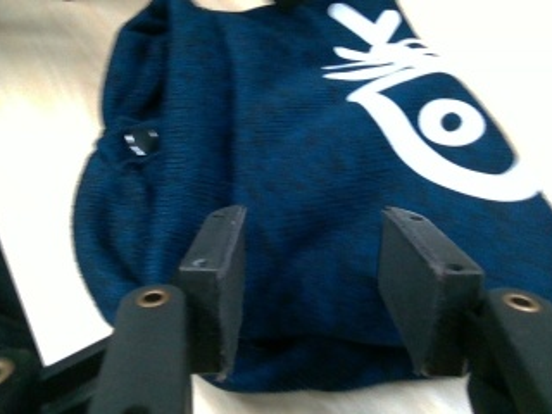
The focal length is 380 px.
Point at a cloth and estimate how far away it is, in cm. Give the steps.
Position in the image: (314, 121)
Edges: (78, 195), (542, 195)
Apparent size = 542 − 78 = 464 px
Physical size ≈ 16.3 cm
Distance from the camera = focal length × physical size / apparent size = 380 × 16.3 / 464 = 13.3 cm
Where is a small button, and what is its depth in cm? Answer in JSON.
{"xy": [142, 138], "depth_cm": 15.0}
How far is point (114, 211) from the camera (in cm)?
14.0
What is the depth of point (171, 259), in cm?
10.9
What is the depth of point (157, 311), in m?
0.063
